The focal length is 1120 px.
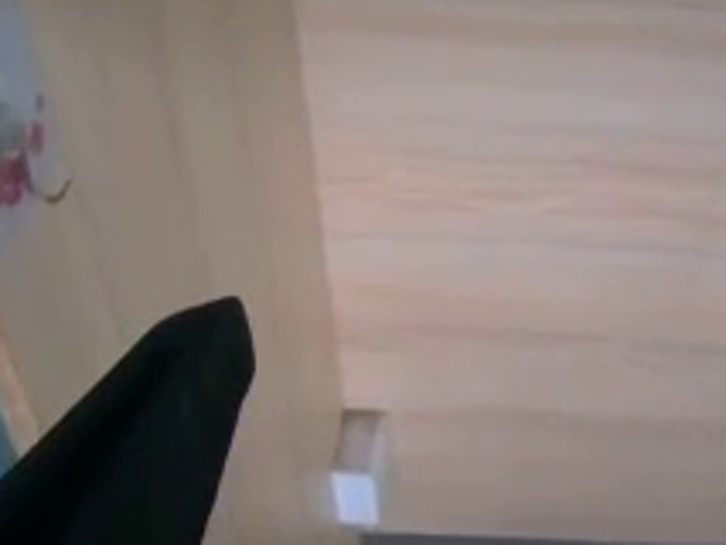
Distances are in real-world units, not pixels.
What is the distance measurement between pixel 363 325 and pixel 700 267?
0.32 meters

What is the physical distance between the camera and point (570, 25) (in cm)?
86.8

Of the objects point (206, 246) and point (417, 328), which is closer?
point (206, 246)

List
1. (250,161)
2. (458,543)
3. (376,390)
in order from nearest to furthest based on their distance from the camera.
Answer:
(250,161), (376,390), (458,543)

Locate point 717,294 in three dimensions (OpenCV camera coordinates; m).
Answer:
(0.323, 0.019, 1.014)

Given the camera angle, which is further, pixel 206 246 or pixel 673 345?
pixel 673 345

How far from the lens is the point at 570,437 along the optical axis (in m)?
1.16

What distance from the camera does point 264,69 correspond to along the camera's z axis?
0.82m

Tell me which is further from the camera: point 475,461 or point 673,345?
point 475,461

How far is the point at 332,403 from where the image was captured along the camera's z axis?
43.96 inches

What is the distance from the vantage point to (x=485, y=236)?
1.01 meters

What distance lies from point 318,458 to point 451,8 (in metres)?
0.42

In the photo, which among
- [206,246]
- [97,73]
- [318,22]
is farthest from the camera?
[318,22]

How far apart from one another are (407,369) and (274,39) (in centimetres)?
39.6

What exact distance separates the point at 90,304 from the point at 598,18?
48.2 centimetres

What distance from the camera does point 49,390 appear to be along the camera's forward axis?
0.49 m

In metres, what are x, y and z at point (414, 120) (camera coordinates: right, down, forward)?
(0.044, -0.119, 0.941)

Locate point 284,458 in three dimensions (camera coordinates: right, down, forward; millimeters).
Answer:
(-59, 148, 927)

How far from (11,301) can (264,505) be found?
0.44 meters

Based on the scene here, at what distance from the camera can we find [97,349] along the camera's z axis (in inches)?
21.46

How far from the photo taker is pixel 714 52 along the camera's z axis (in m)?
0.86

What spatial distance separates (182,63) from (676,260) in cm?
51.5

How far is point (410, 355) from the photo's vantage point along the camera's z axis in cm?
111.4
